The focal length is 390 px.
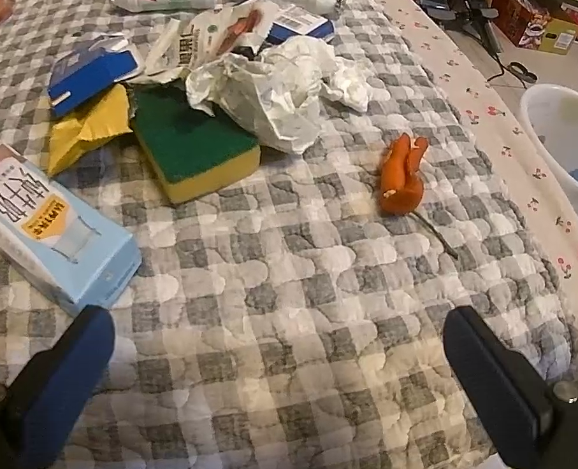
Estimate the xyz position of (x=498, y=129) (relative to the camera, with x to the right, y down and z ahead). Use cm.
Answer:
(18.2, -8.7, 29.6)

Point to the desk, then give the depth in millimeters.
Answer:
(294, 310), 201 millimeters

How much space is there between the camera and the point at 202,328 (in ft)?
0.63

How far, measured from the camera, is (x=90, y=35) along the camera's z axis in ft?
1.04

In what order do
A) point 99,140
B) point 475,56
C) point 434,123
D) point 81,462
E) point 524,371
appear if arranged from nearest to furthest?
point 524,371, point 81,462, point 99,140, point 434,123, point 475,56

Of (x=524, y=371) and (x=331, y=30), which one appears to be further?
(x=331, y=30)

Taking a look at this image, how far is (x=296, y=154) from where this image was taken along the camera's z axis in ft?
0.84

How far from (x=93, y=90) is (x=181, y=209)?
0.327 ft

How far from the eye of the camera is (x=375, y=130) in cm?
27.4

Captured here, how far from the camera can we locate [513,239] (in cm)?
23.1

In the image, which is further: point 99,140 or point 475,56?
point 475,56

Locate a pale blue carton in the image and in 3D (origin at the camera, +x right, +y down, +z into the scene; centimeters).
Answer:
(47, 226), at (-12.2, -0.2, 17.3)

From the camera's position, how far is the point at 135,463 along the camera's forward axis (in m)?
0.15

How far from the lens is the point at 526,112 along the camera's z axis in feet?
1.06

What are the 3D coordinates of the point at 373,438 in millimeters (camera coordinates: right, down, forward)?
(41, 98, 167)

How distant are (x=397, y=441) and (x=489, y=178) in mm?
193

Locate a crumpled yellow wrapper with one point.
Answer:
(86, 125)

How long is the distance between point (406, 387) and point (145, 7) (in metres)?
0.40

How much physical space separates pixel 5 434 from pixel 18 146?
0.841 ft

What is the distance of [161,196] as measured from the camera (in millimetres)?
233
